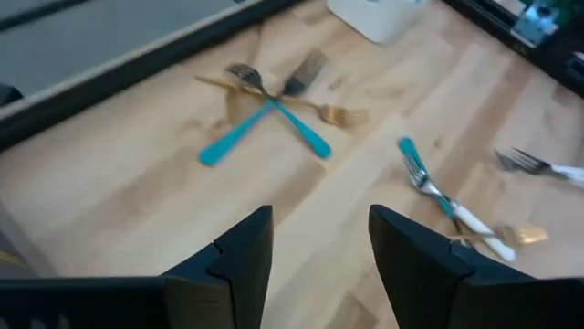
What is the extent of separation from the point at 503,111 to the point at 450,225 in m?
0.243

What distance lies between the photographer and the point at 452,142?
403mm

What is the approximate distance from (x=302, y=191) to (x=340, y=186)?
0.148ft

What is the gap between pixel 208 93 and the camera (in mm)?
352

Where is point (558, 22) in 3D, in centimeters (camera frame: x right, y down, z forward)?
(48.8, -26.8, 54.2)

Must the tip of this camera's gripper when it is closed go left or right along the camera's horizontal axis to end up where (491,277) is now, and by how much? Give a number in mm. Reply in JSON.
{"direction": "right", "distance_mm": 29}

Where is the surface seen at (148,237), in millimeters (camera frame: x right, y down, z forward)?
(-133, 63, 266)

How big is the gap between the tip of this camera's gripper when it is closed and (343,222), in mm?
211

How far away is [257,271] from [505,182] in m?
0.424

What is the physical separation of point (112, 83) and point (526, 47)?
666 millimetres

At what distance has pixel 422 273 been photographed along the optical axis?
0.233ft

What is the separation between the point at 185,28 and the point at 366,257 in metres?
0.352

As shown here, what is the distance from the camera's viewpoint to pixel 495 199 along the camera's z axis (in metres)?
0.372

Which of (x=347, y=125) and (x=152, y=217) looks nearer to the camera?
(x=152, y=217)

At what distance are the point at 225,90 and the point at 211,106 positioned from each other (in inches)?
1.16

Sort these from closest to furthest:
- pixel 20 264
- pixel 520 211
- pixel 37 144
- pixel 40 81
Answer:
pixel 20 264 → pixel 37 144 → pixel 520 211 → pixel 40 81

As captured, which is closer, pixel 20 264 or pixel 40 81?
pixel 20 264

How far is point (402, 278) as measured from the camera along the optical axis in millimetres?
81

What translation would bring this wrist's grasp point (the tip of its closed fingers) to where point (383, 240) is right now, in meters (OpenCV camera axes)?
(0.018, 0.004, -0.017)

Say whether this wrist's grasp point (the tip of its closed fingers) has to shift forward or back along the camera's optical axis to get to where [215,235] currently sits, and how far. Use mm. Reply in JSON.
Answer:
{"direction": "forward", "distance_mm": 170}

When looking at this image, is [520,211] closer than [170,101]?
No

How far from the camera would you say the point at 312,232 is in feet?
0.988

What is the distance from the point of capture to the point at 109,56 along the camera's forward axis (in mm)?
1347

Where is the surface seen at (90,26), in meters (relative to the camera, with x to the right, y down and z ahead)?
(-0.984, -0.682, 1.409)

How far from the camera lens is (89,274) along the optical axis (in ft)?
0.797

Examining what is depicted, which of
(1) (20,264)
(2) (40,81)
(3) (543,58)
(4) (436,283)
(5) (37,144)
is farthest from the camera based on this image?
(2) (40,81)

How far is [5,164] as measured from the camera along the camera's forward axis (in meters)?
0.267
